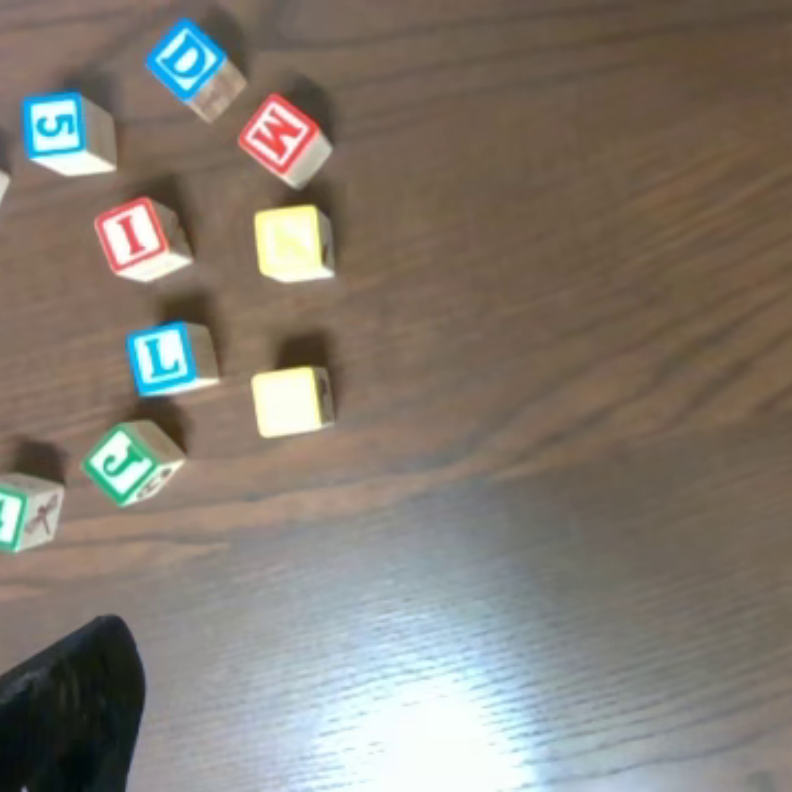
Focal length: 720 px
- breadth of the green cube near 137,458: 3.8 cm
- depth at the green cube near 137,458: 35.0 cm
